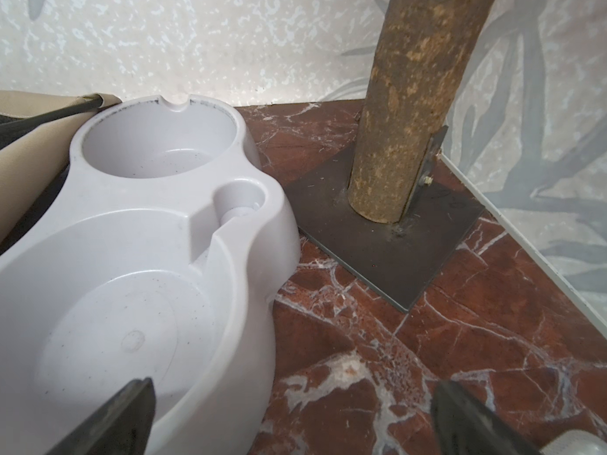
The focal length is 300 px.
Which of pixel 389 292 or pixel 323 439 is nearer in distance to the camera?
pixel 323 439

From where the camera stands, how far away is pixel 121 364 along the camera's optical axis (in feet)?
0.52

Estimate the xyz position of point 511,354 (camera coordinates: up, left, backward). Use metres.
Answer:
(-0.074, -0.130, -0.193)

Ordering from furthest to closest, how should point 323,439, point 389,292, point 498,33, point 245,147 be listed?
point 498,33 > point 245,147 > point 389,292 > point 323,439

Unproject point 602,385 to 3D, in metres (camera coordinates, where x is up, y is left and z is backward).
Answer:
(-0.087, -0.177, -0.185)

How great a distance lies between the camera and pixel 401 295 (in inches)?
8.33

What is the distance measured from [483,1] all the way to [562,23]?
19.4 cm

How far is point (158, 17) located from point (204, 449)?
15.96 inches

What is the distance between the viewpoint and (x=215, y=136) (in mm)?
293

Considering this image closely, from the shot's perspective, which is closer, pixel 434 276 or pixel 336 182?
pixel 434 276

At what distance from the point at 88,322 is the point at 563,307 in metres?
0.32

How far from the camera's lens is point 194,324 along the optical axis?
177 mm

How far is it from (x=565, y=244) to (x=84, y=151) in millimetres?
428

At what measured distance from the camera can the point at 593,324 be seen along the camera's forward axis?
211 millimetres

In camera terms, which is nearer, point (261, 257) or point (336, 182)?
point (261, 257)

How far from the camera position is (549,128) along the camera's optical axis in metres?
0.29

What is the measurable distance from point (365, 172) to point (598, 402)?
0.19 meters

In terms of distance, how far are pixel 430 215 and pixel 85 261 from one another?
0.26 m

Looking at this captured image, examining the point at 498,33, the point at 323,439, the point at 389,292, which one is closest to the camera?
the point at 323,439

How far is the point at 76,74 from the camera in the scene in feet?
1.15

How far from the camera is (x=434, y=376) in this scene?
0.589 ft

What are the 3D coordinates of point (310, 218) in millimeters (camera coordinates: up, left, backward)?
(7, -5, -255)

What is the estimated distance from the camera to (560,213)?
0.29m
